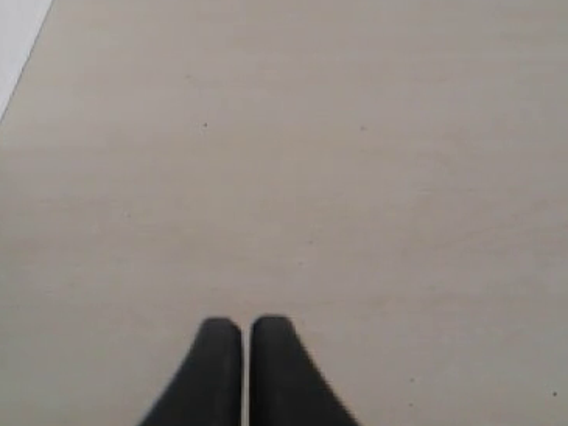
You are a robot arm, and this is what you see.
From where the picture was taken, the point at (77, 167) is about 0.453 m away.
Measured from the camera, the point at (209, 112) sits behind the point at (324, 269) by 0.116 m.
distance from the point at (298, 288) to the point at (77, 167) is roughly 0.163 m
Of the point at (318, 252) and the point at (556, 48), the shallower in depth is the point at (318, 252).
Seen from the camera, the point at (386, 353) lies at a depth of 0.349 m.
